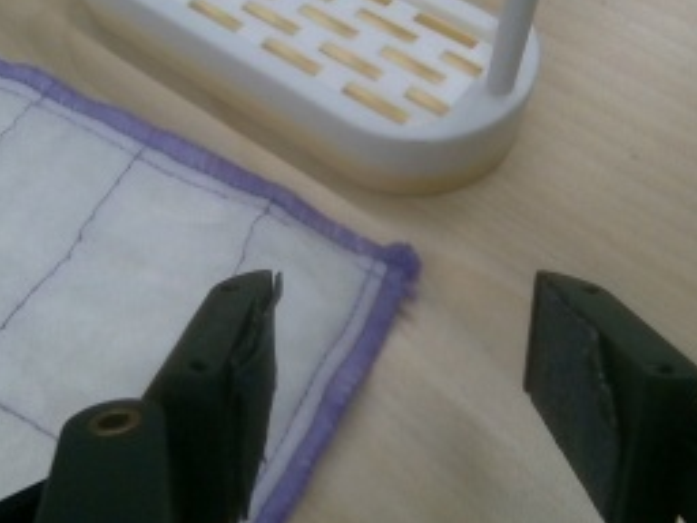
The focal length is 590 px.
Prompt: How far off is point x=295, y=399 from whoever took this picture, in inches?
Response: 5.7

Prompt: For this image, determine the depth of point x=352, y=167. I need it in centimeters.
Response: 16.7

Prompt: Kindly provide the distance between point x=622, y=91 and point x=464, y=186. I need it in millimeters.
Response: 63

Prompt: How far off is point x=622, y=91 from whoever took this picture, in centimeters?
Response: 18.5

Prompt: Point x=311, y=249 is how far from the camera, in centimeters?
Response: 16.3

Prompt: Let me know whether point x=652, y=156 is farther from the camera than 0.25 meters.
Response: Nope.

